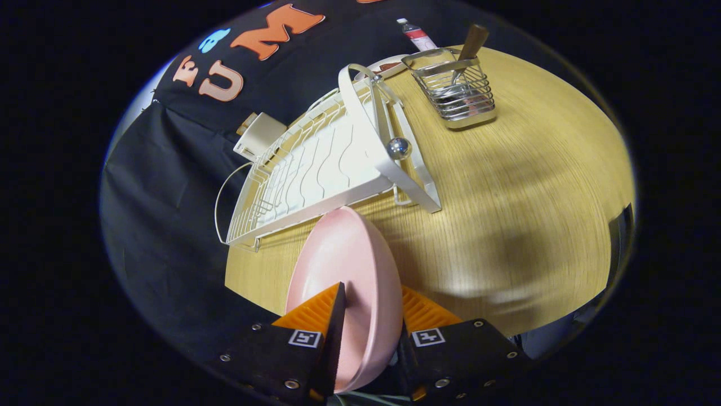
Prompt: please estimate depth for the white box-like holder at pixel (259, 138)
(Unit: millimetres) Number only.
Response: 518

Prompt: camera to the wooden table at pixel (523, 186) longer than camera to the point at (274, 280)?
Response: no

Prompt: Determine the distance from the point at (492, 319) to the point at (225, 223). (Unit: millimetres) Number only.
Response: 1170

Prompt: The point at (294, 186) and the point at (454, 180): which is further from the camera?
Response: point at (294, 186)

